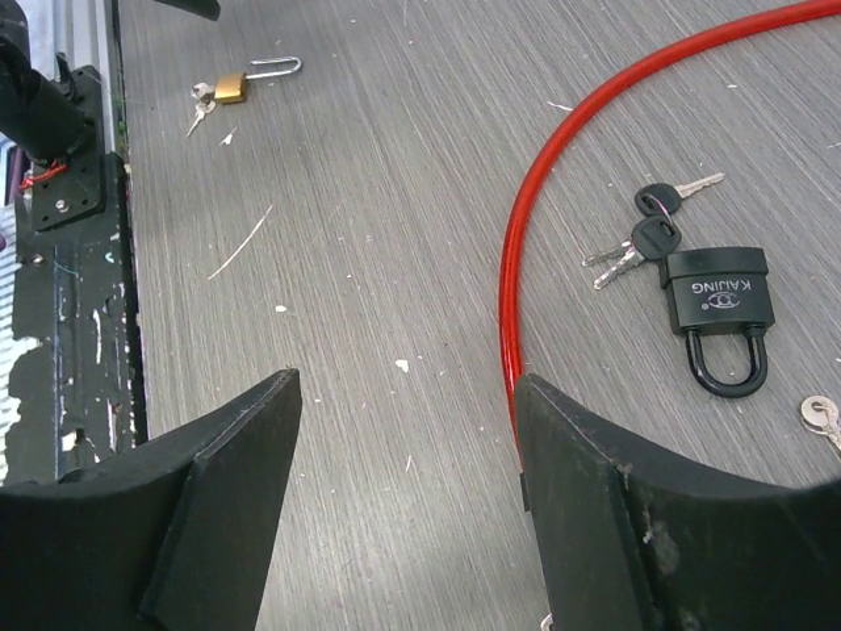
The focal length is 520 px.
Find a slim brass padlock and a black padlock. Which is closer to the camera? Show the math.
Slim brass padlock: pixel (231, 86), depth ≈ 47.9 cm
Black padlock: pixel (716, 285), depth ≈ 30.1 cm
Comparison: 30.1 < 47.9
Closer: black padlock
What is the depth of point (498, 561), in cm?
29.2
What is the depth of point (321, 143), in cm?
44.3
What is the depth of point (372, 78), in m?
0.461
